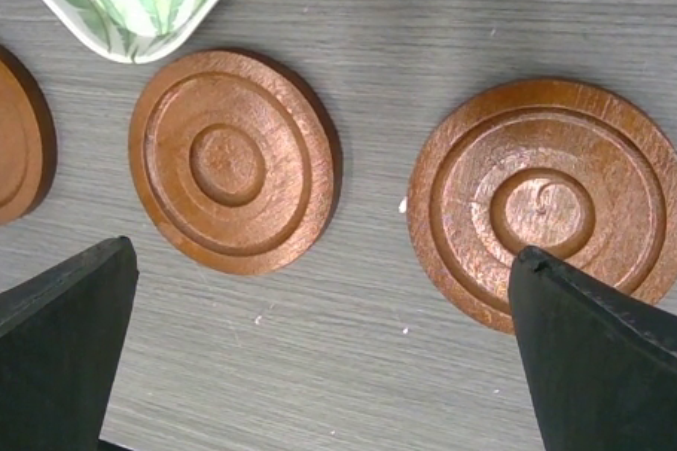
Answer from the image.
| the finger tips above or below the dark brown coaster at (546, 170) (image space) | Below |
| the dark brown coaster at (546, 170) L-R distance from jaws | Right: 8.8 cm |
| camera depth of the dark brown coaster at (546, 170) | 25.4 cm |
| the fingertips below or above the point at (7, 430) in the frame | Above |
